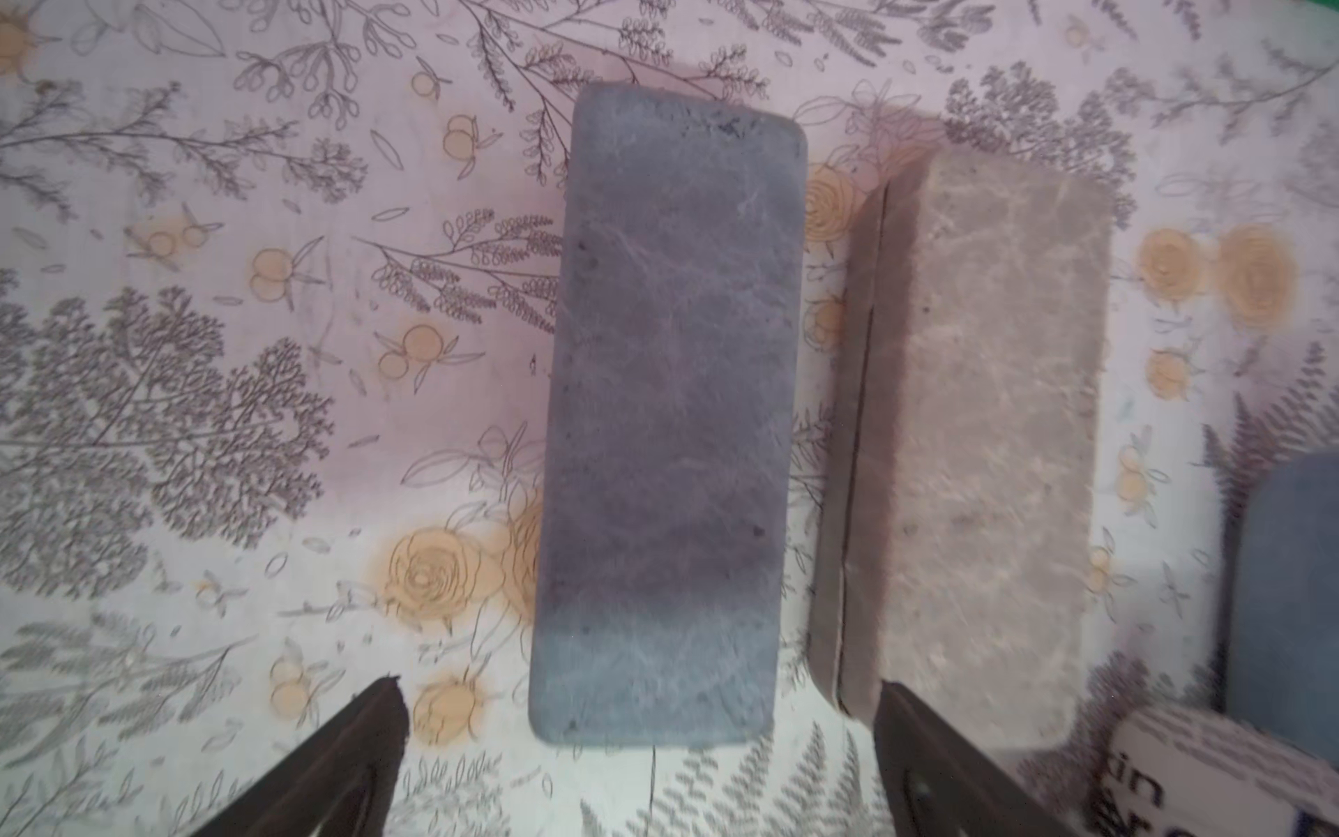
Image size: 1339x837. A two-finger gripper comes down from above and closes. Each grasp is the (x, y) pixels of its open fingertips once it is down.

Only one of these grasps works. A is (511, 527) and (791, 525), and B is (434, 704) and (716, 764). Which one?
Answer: A

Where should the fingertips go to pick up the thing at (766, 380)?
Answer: [[520, 403], [795, 429]]

